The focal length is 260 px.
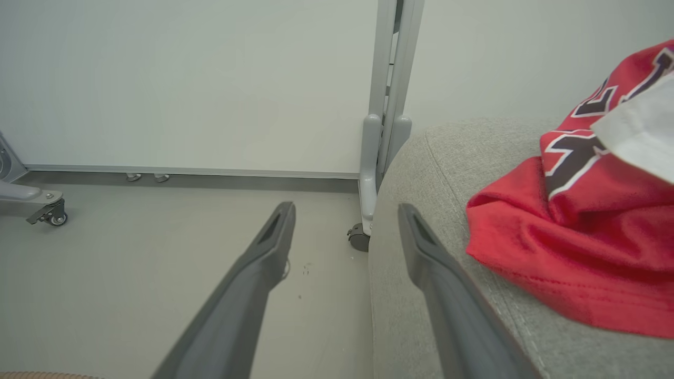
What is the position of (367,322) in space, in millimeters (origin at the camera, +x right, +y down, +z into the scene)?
(55, 230, 440)

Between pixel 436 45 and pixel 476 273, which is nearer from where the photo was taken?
pixel 476 273

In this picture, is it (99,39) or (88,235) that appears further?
(88,235)

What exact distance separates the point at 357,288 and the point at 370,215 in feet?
0.503

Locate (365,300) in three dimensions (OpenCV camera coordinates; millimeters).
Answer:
(55, 206, 471)

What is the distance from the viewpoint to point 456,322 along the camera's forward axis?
0.202ft

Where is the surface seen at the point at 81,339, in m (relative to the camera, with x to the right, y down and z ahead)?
(-0.424, 0.252, 0.407)

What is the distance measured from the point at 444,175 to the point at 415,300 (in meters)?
0.110

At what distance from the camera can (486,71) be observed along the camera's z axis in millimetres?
514

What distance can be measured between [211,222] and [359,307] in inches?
15.92

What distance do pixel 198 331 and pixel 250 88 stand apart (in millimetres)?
569

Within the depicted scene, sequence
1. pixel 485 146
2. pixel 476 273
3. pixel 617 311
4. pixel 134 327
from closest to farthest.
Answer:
pixel 617 311, pixel 476 273, pixel 485 146, pixel 134 327

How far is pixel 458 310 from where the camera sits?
0.064 metres

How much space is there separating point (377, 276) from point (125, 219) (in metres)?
0.660

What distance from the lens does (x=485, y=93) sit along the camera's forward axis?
54.0 centimetres

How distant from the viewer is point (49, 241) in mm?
568

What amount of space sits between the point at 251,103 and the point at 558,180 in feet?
1.843

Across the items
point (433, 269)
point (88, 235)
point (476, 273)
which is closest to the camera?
point (433, 269)

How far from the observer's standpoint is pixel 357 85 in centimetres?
54.2

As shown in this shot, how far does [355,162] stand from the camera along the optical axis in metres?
0.653

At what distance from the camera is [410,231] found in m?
0.093

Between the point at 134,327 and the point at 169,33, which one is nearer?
the point at 134,327

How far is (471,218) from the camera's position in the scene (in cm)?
16.0
